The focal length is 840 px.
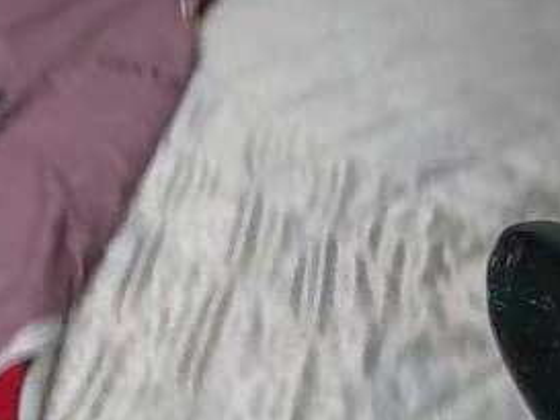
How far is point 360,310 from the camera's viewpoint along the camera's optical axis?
0.608 m

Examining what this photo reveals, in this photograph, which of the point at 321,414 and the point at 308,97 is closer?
the point at 321,414

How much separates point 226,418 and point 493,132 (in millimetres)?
416

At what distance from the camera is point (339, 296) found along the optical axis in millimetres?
620

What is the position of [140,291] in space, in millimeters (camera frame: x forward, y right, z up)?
(624, -107, -62)

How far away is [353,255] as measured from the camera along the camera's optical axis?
658mm

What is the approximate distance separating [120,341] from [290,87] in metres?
0.394

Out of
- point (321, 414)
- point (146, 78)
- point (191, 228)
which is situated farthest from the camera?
point (146, 78)

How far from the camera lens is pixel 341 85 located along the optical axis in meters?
0.884

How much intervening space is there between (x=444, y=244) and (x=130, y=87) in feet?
1.194

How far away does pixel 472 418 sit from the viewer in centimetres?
52.8

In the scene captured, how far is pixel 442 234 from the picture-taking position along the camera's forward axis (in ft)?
2.230

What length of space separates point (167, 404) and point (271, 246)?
0.578 ft

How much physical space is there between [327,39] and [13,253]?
0.501m

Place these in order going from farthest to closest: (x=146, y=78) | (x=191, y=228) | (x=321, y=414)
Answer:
(x=146, y=78) → (x=191, y=228) → (x=321, y=414)

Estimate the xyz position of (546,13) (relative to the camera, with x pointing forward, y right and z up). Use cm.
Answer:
(102.2, 31.3, 23.5)

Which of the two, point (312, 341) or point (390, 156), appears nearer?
point (312, 341)

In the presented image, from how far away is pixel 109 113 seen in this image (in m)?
0.796

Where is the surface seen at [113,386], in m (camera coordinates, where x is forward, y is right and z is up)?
(0.548, -0.112, -0.118)

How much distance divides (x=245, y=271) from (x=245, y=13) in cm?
50.2

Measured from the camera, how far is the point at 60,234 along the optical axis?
62.8cm

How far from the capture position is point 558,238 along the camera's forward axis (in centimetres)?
9.4

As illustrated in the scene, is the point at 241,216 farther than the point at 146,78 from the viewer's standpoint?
No
